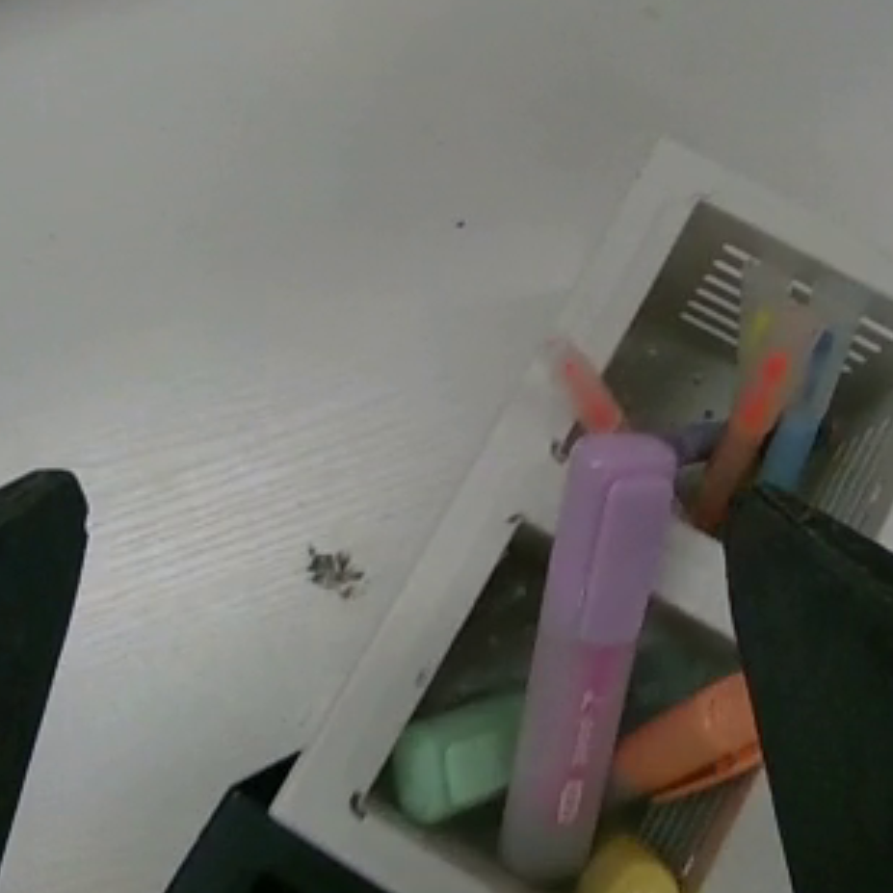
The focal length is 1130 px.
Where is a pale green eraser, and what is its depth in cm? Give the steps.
Pixel: (455, 758)
Edges: (394, 782), (514, 742)
Size in the image = sqrt((514 - 394)**2 + (782 - 742)**2) = 126 px
Actual size ~ 3.0 cm
Distance = focal length * actual size / size in the image = 1130 * 3.0 / 126 = 26.9 cm
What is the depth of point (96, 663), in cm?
38.4
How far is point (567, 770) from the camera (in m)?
0.256
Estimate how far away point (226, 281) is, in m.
0.414
